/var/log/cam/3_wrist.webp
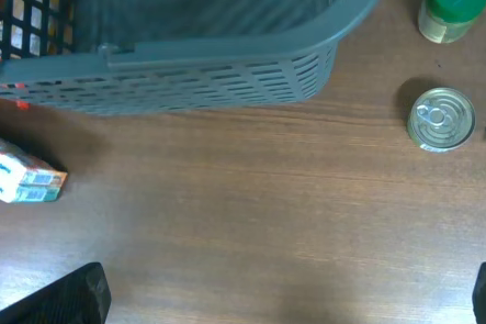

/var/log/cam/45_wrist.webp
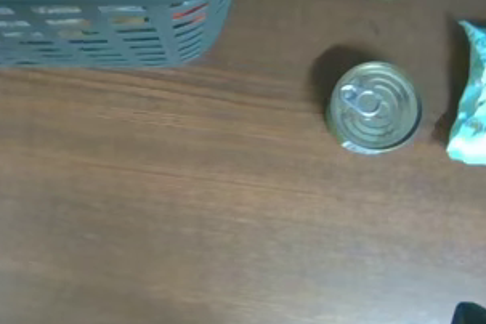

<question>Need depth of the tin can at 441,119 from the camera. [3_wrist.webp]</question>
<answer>430 millimeters</answer>
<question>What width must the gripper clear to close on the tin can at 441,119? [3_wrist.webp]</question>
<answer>78 millimeters</answer>
